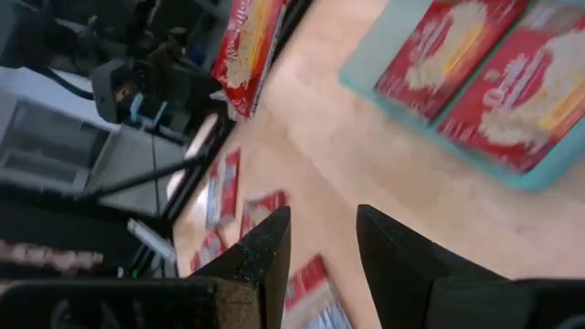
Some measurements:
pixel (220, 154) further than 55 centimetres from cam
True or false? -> true
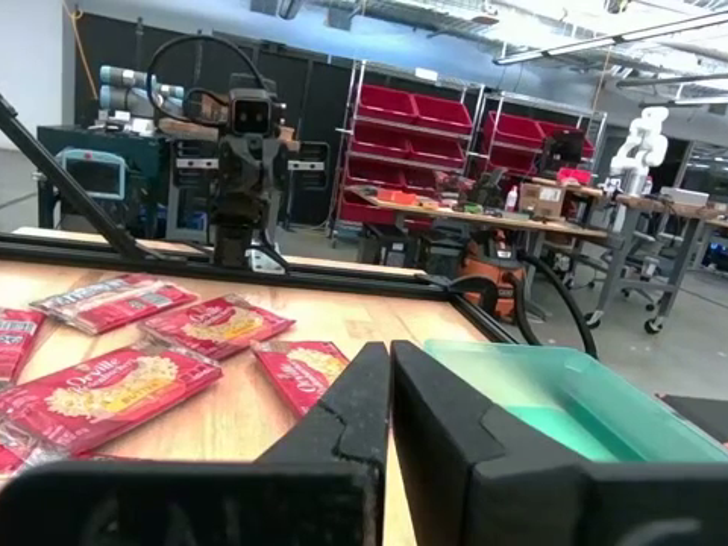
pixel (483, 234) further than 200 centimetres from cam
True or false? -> true
